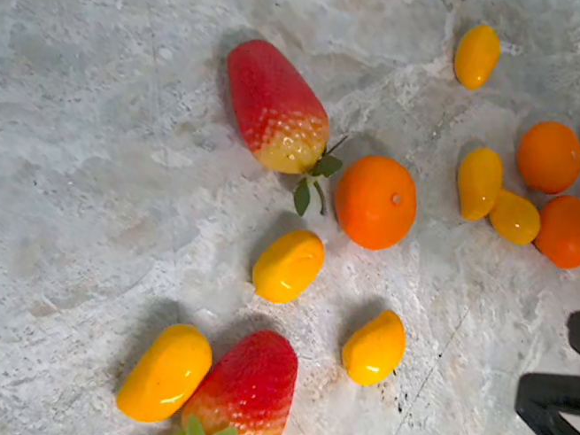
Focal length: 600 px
Q: How wide does the hand have to open to take the red strawberry at (x=280, y=114)?
(1) 1.4 in
(2) 0.7 in
A: (1)
Q: teleop here, will the tangerine at (x=375, y=189) fit between the pads at 2.4 in open?
(1) No
(2) Yes
A: (2)
Q: The red strawberry at (x=280, y=114): how long?
(1) 2.3 in
(2) 1.2 in
A: (1)
